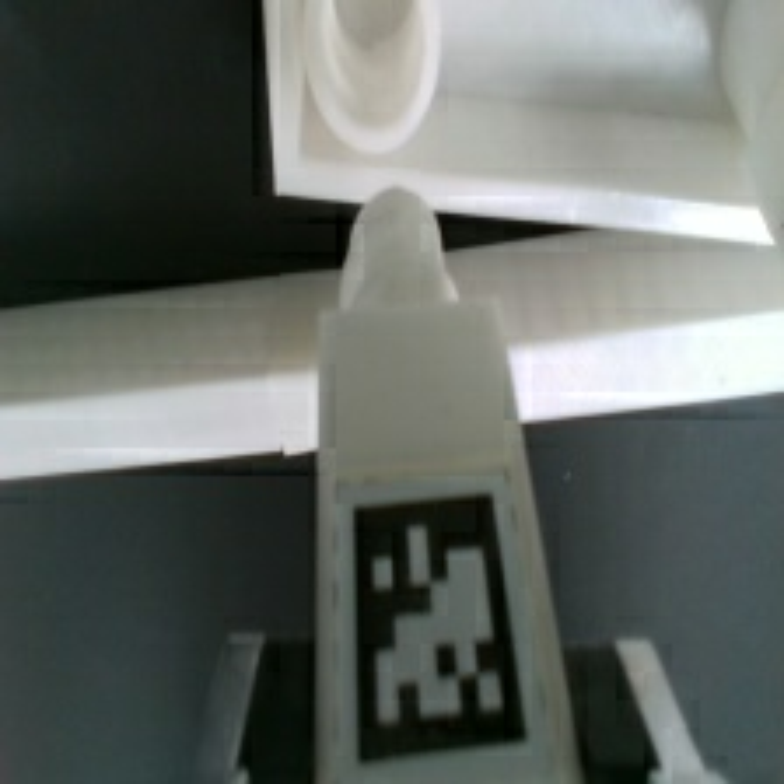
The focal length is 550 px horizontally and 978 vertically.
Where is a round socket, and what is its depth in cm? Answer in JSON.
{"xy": [362, 64], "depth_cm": 15.3}
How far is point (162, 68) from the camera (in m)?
0.170
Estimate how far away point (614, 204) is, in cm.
15.6
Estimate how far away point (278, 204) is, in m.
0.189
